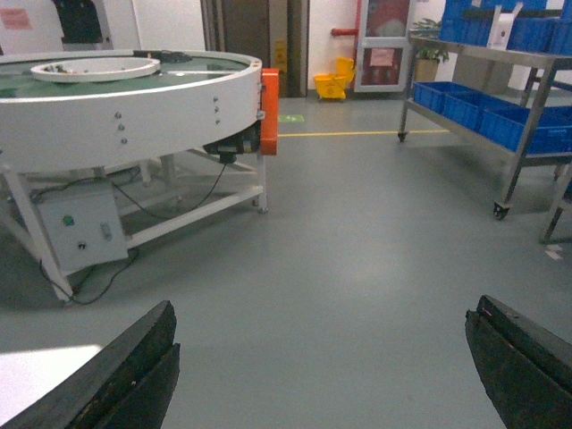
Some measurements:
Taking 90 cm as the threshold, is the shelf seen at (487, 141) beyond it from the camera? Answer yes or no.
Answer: Yes.
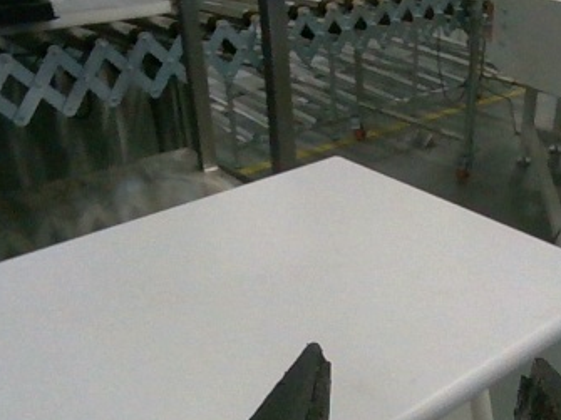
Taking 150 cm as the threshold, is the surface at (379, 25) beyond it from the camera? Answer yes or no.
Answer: Yes.
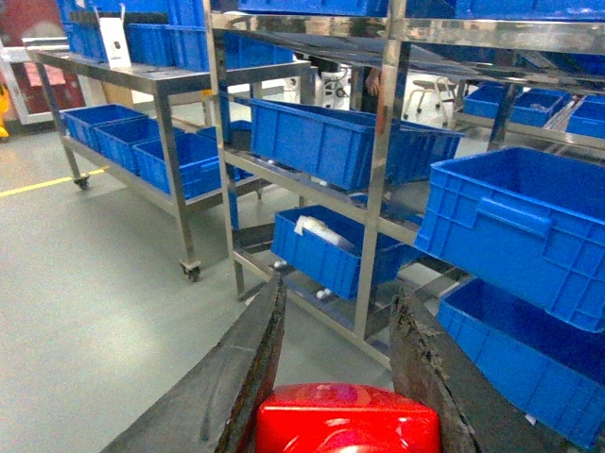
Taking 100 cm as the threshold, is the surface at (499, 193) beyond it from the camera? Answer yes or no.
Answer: No.
